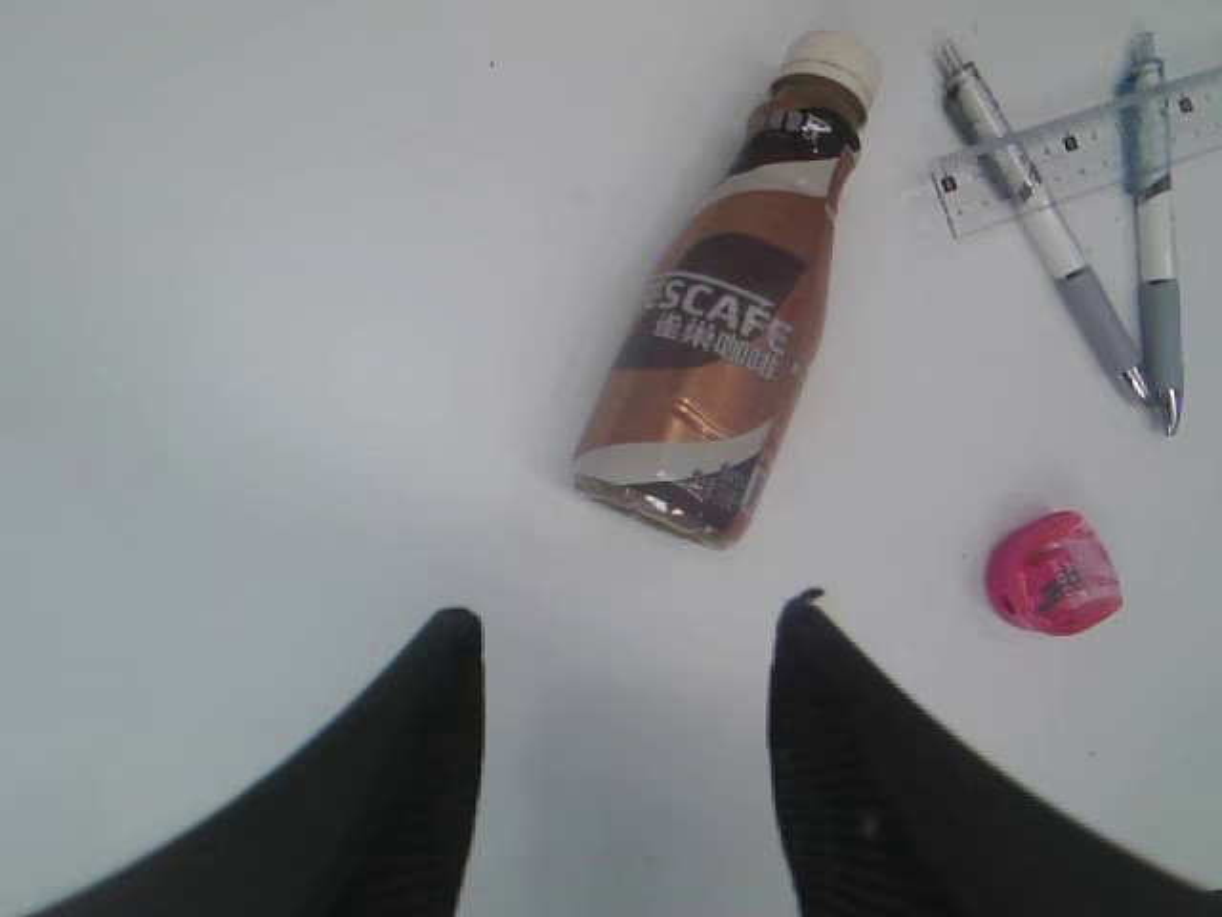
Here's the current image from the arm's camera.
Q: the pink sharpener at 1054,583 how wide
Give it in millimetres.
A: 41 millimeters
